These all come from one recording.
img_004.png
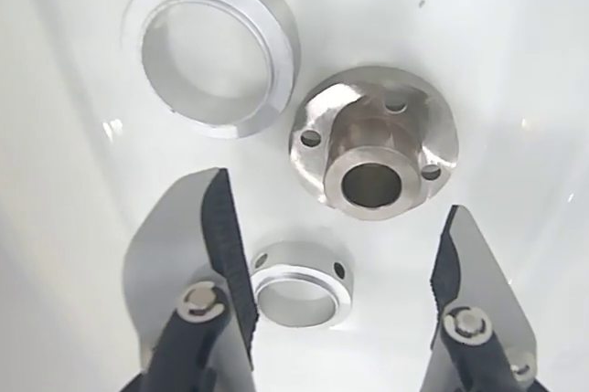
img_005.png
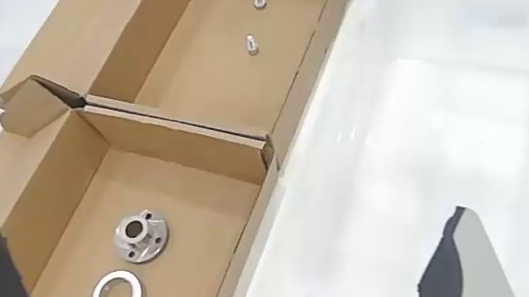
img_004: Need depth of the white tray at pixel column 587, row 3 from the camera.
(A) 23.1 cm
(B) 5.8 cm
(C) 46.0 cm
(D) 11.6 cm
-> (D)
